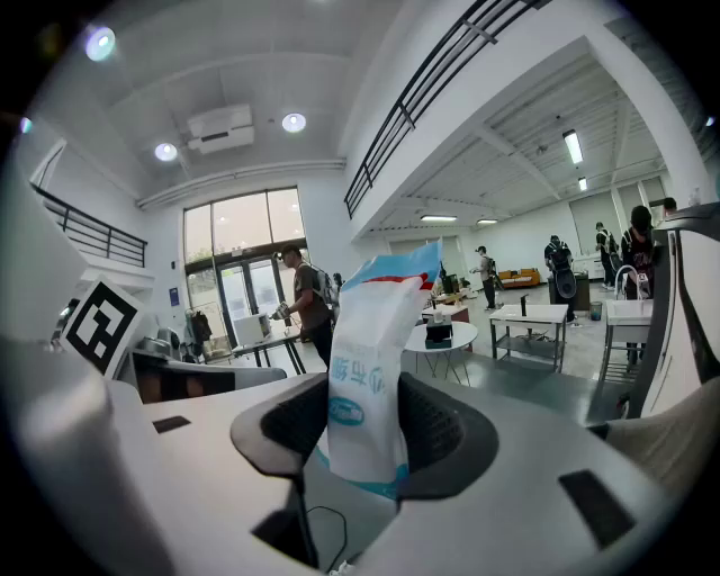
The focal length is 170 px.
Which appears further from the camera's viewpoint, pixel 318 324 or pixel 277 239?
pixel 277 239

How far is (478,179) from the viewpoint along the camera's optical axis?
2662 millimetres

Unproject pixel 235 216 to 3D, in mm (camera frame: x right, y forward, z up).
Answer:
(-3691, 4049, 2157)

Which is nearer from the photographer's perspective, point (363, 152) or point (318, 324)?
point (318, 324)

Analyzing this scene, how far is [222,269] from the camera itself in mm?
3999

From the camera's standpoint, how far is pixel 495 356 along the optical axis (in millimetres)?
1611

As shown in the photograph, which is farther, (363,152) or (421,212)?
(421,212)

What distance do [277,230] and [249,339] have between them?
3813mm

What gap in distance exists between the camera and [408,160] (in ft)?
6.437

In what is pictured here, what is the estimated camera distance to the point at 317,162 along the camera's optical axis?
400.1 cm

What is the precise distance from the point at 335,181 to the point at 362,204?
1.803 m

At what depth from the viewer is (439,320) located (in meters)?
1.030

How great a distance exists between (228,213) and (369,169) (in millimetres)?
4152

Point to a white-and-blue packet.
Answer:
[368, 361]

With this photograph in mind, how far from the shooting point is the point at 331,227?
455.5 centimetres

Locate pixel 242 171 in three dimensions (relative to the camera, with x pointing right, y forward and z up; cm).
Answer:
(-321.0, 343.4, 317.7)

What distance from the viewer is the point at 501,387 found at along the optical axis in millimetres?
1216

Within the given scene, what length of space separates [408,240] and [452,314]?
397.3 cm
